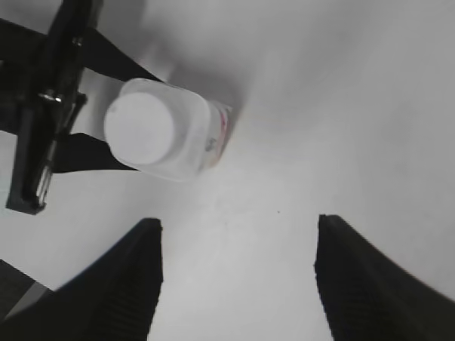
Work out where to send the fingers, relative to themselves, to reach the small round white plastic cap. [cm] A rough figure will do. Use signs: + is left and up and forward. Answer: (5, 1, 8)
